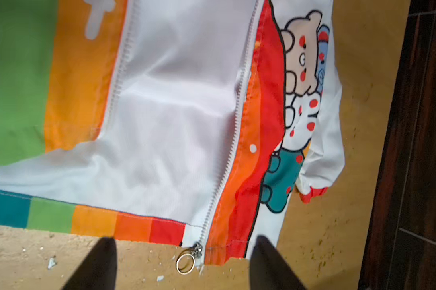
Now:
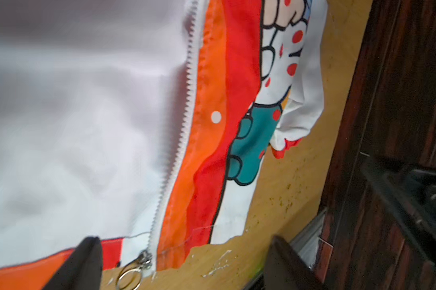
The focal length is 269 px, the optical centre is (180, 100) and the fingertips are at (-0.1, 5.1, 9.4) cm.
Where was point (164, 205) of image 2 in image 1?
[214, 208]
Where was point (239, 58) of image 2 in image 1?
[269, 111]
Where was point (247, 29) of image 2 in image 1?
[274, 93]
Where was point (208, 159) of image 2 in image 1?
[247, 181]
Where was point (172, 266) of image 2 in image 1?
[215, 263]
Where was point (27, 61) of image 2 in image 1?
[156, 96]
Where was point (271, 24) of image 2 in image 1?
[291, 92]
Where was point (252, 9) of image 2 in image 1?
[278, 81]
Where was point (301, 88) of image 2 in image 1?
[321, 143]
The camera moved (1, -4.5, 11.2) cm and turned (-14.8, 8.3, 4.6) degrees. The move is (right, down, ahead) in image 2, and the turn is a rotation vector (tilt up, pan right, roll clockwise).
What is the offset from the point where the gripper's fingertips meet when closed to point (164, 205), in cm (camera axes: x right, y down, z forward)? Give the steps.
Same point in image 1: (214, 208)
Lens distortion: small
Without the rotation = (214, 208) rotated by (14.8, -8.3, -4.6) degrees = (179, 131)
Shift in y = 131 − 205 = -74 px
Pixels from centre = 131 − 100 = 31 px
Depth = (focal length × move down − pixels from centre × move ahead) ÷ shift = (269 × (-4.5) − 31 × 11.2) ÷ (-74) = (-1210.5 − 347.2) ÷ (-74) = -1557.7 ÷ (-74) = 21.1 cm
Right of the camera ≈ -1.3 cm
Down from the camera ≈ 7.8 cm
Offset = (right, down, depth) − fingertips = (-1.3, 7.8, 21.1) − (-0.1, 5.1, 9.4) = (-1.2, 2.7, 11.7) cm
If I closed now, would that point be between the fingertips? no
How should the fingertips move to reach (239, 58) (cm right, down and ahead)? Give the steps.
Same point in image 1: (269, 111)
Lens distortion: small, but non-square pixels can throw off triangulation
Estimated depth ≈ 19.5 cm
Right of the camera = (x − centre x) × depth ÷ focal length = (239 − 180) × 19.5 ÷ 269 = 4.3 cm
Down from the camera = (y − centre y) × depth ÷ focal length = (58 − 100) × 19.5 ÷ 269 = -3.0 cm
Offset = (right, down, depth) − fingertips = (4.3, -3.0, 19.5) − (-0.1, 5.1, 9.4) = (4.4, -8.1, 10.1) cm
If I closed now, would that point be between the fingertips? no
